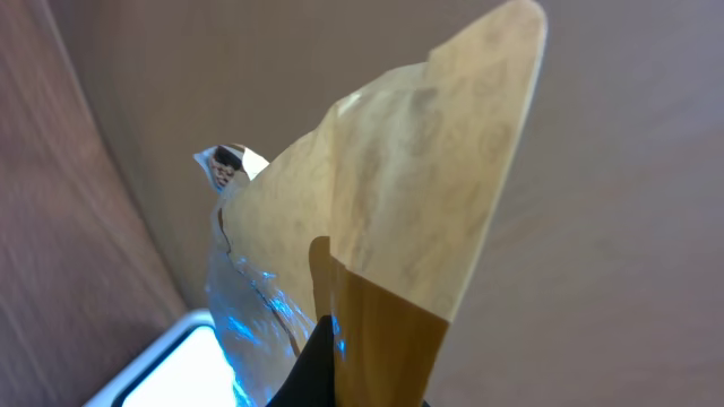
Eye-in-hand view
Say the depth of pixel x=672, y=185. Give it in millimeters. 180 millimeters.
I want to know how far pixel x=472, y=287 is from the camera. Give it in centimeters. 23.6 centimeters.
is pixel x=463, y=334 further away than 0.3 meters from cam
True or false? False.
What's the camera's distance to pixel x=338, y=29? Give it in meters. 0.260 meters.
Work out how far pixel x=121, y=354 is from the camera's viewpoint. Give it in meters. 0.302 meters.
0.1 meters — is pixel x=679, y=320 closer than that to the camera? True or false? False.
